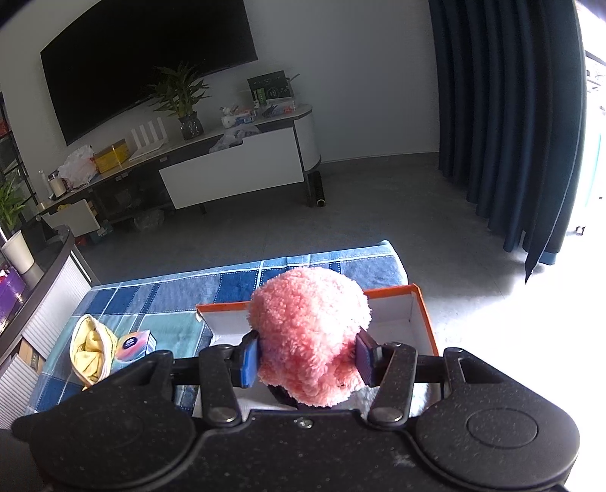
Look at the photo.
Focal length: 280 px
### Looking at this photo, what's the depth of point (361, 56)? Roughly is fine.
roughly 43 inches

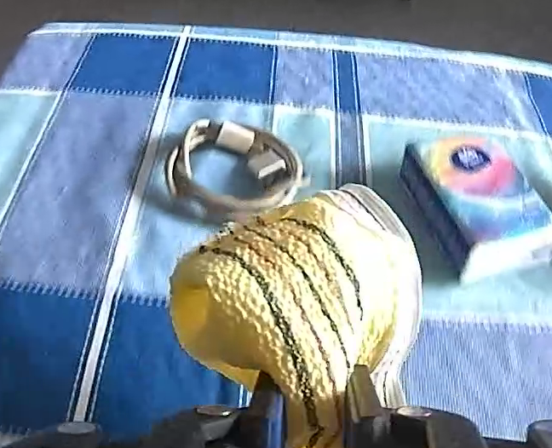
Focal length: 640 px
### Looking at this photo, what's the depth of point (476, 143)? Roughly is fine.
roughly 12 inches

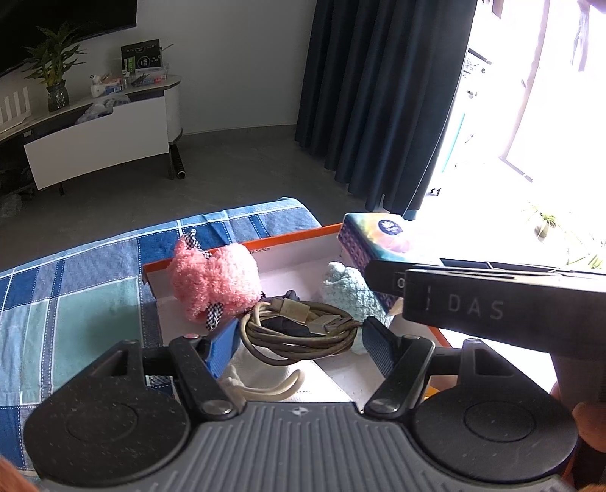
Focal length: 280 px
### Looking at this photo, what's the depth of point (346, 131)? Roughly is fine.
roughly 45 inches

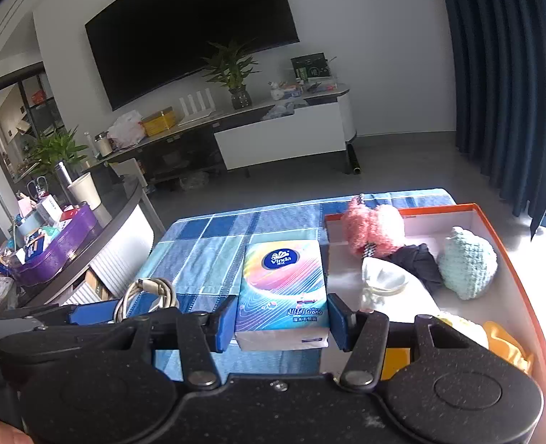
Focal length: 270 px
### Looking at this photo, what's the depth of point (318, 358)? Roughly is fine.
roughly 10 inches

